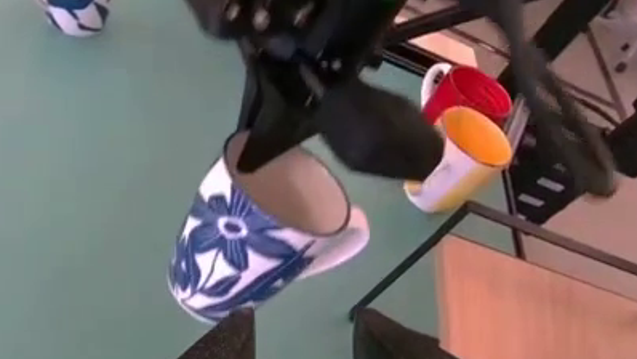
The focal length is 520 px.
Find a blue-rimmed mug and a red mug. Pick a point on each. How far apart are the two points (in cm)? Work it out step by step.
Blue-rimmed mug: pixel (274, 228), depth ≈ 26.9 cm
Red mug: pixel (455, 84), depth ≈ 64.2 cm
Offset across the image ≈ 30.2 cm
Depth offset = 64.2 - 26.9 = 37.3 cm
Total distance = sqrt(offset across the image^2 + depth offset^2) = sqrt(30.2^2 + 37.3^2) = 48.0 cm
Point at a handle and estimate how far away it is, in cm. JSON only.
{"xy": [338, 249], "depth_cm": 29.2}
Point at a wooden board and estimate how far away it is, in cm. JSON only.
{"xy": [562, 338], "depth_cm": 35.9}
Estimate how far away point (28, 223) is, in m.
0.44
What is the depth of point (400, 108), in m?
0.24
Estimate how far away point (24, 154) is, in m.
0.47
